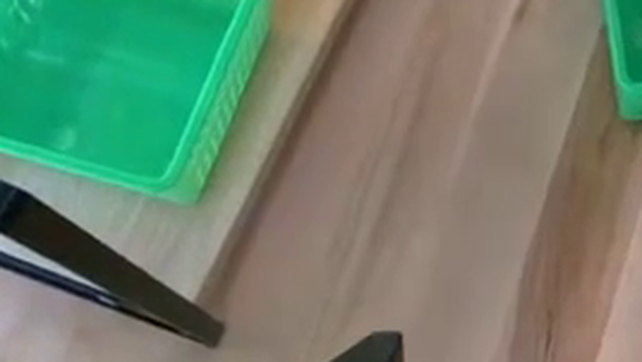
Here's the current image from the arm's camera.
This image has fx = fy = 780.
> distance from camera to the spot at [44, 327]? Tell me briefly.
It's about 14.5 inches away.
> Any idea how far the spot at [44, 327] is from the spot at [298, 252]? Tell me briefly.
My estimate is 4.5 inches.
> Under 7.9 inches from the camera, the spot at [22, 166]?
Nope.
